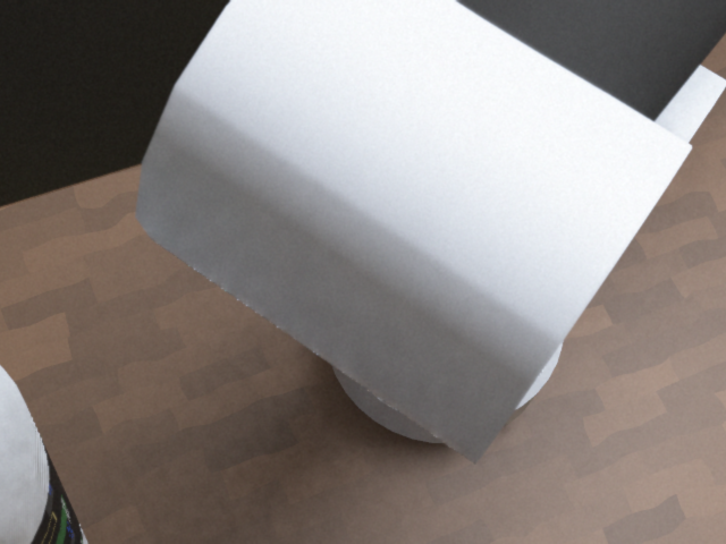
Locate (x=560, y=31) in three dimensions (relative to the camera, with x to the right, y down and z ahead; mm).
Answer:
(42, -51, 251)

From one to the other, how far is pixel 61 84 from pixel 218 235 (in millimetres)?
861

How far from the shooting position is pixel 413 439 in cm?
54.0

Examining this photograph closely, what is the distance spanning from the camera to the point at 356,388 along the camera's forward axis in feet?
1.734

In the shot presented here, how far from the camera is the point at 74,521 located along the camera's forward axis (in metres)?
0.439

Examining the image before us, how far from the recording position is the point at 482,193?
21.9 cm

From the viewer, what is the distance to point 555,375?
0.566 meters

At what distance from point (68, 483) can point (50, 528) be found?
0.465 ft

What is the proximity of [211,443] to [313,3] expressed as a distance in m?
0.333

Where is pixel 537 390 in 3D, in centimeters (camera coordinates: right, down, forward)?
(7.7, 5.3, 52.7)

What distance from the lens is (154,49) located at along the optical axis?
1.062 metres

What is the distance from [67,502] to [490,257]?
0.255 meters

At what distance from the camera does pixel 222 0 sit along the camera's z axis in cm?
104.0

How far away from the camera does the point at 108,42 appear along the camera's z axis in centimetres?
102.5

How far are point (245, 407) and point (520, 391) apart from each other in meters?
0.332

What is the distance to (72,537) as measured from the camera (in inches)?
16.82

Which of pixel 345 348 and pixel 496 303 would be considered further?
pixel 345 348

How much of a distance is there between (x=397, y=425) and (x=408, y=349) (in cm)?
30.7

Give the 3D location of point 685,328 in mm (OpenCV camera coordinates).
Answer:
(159, 28, 584)
